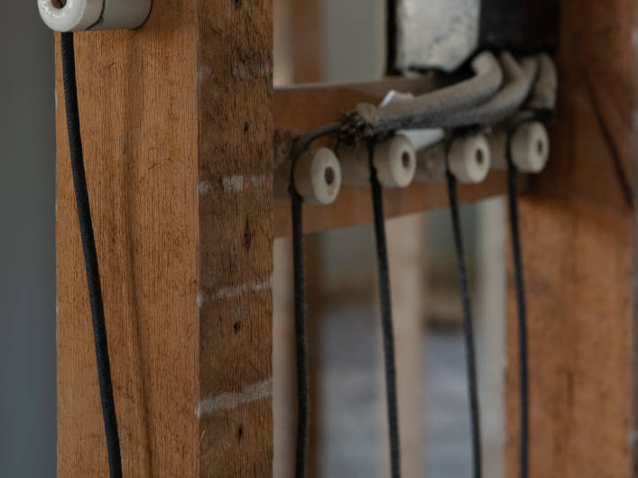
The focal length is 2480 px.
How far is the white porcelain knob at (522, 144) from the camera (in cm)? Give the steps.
Edges: (490, 147), (550, 147)
Real size ~ 3.3 cm
Size in the image = 550 - 490 = 60 px
Distance = focal length * real size / size in the image = 2480 * 3.3 / 60 = 136.4 cm
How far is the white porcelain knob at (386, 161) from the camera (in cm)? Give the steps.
Edges: (340, 161), (416, 161)
Real size ~ 3.9 cm
Size in the image = 416 - 340 = 76 px
Distance = focal length * real size / size in the image = 2480 * 3.9 / 76 = 127.3 cm
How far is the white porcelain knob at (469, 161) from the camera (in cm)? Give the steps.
Edges: (469, 134), (469, 184)
Real size ~ 2.7 cm
Size in the image = 184 - 134 = 50 px
Distance = focal length * real size / size in the image = 2480 * 2.7 / 50 = 133.9 cm
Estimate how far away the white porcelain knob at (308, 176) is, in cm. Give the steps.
Edges: (274, 175), (341, 175)
Real size ~ 3.4 cm
Size in the image = 341 - 274 = 67 px
Distance = focal length * real size / size in the image = 2480 * 3.4 / 67 = 125.9 cm
